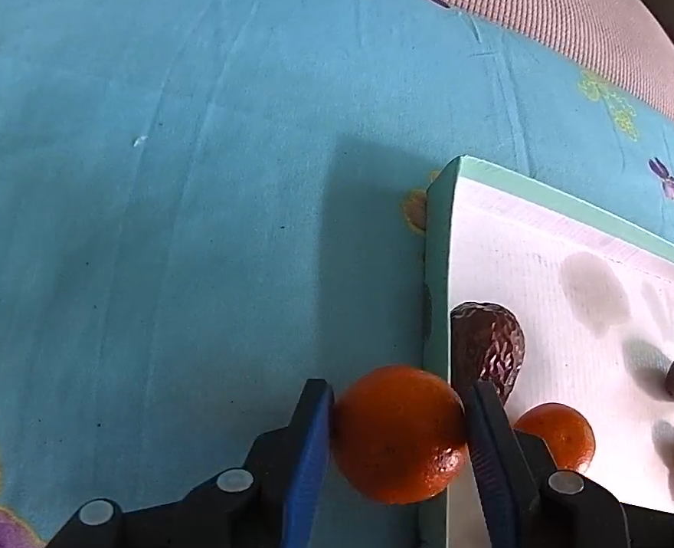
Pixel [358, 436]: less than 8.5 cm from camera? Yes or no?
Answer: no
i need the depth for pixel [279, 324]
(Unit: centimetres) Round it.
Answer: approximately 17 cm
How far is pixel [367, 44] from where the picture was taken, in centimetres? Round it.
Answer: approximately 26 cm
Pixel [63, 242] or pixel [302, 184]: which one is farther away from the camera?
Answer: pixel [302, 184]
Which sits further from the lens, pixel [383, 286] or pixel [356, 122]?
Answer: pixel [356, 122]
how far between pixel [356, 122] and pixel [367, 44]
(Unit: centimetres) Round it.
Answer: approximately 7 cm
